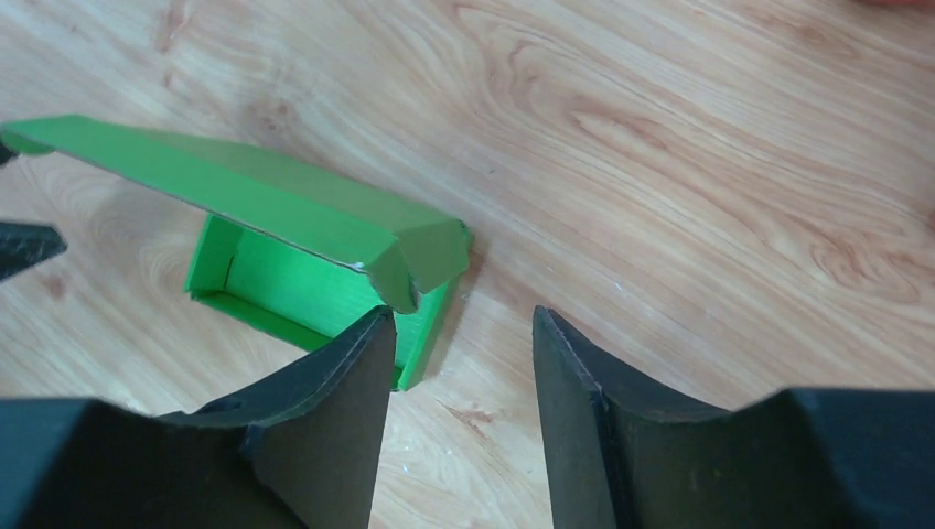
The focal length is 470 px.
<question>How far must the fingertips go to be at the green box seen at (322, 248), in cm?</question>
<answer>4.4cm.</answer>
